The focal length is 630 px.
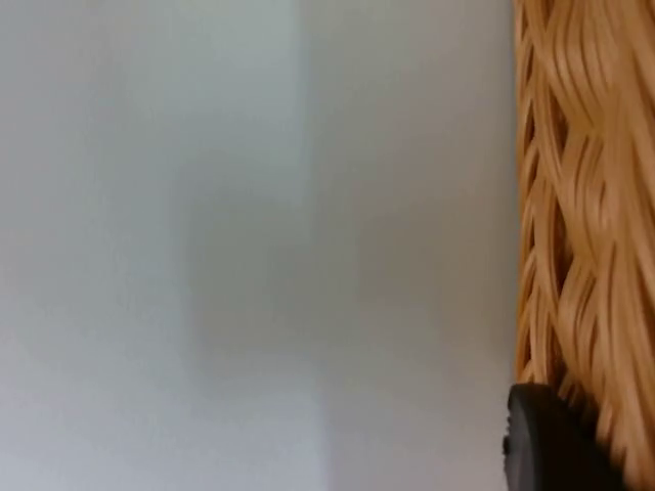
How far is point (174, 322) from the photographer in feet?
0.421

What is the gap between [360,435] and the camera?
141 mm

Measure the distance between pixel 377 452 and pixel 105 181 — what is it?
3.25 inches

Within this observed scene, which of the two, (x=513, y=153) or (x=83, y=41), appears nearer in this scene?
(x=83, y=41)

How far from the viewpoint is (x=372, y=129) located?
13.3cm

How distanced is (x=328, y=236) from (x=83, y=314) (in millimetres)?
51

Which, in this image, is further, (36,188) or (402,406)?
(402,406)

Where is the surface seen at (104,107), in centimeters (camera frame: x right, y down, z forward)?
(-4.3, -2.8, 12.0)

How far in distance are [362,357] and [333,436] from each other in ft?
0.062

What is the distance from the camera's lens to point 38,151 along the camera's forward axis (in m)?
0.119

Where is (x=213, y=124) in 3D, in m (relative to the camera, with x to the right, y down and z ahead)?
(-0.023, -0.026, 0.125)

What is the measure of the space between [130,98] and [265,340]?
5.5 centimetres

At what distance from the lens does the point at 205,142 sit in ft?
0.411

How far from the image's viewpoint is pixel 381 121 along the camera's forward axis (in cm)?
13.3

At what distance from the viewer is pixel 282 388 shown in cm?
13.6

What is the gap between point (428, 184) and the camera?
0.450 feet

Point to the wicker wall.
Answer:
[583, 205]
